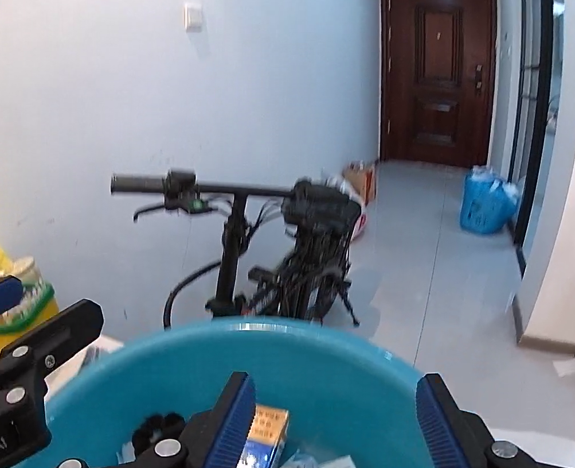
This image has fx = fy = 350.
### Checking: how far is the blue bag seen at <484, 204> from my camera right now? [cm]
209 centimetres

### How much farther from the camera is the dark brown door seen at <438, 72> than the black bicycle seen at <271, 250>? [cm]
135 centimetres

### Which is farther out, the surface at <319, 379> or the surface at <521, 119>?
the surface at <521, 119>

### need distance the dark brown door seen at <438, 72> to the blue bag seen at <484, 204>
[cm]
182 centimetres

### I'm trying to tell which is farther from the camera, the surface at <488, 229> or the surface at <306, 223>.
the surface at <488, 229>

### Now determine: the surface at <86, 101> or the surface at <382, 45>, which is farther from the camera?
the surface at <382, 45>

